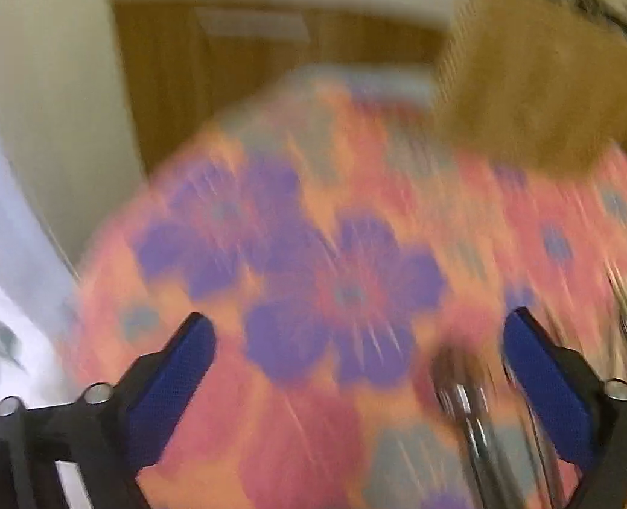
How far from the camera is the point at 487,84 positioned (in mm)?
246

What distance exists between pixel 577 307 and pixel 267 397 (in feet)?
0.711

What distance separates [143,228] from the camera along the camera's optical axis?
0.726ft

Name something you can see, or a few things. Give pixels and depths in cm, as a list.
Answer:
- tan woven holder (543, 91): 23.4 cm
- floral cloth (314, 297): 20.8 cm

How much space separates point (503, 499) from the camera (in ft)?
0.473

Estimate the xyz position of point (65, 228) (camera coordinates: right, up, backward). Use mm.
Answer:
(-359, 25, -447)

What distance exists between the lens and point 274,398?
0.174 m

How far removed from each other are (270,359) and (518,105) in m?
0.265

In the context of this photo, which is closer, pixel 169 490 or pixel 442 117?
pixel 169 490

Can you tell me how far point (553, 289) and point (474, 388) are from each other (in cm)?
10.4

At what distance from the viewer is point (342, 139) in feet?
0.954

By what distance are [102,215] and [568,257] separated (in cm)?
63.6

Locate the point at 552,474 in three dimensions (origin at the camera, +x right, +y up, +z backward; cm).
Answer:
(12.7, -13.0, -14.9)

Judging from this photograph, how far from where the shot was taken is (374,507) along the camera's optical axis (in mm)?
144

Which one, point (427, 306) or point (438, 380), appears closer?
point (438, 380)

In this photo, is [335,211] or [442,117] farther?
[442,117]

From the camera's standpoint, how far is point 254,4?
1.272ft

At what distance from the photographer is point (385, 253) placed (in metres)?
0.230
